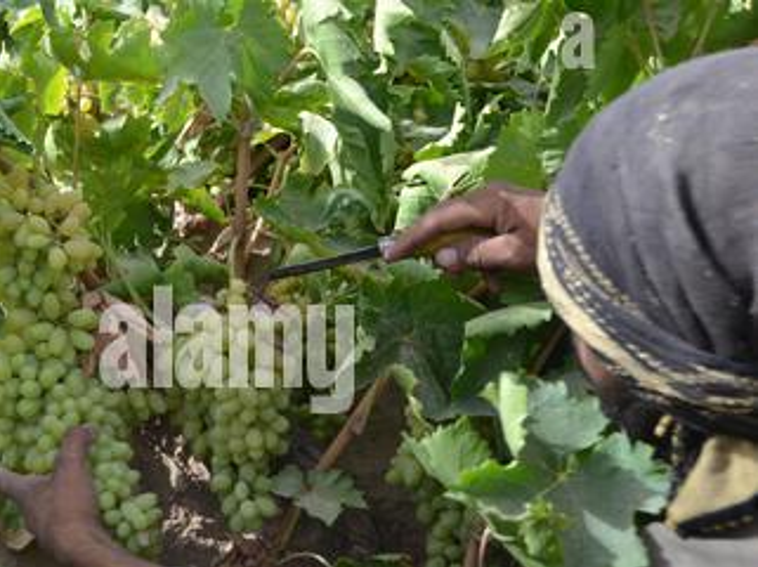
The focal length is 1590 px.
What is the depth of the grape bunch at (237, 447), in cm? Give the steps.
Opposite edges: (226, 377), (228, 526)
Actual span ≈ 20.0 cm
Span in the image = √((228 - 226)² + (526 - 377)²) = 149 px
Depth = focal length × actual span / span in the image = 1590 × 20.0 / 149 = 213.4 cm
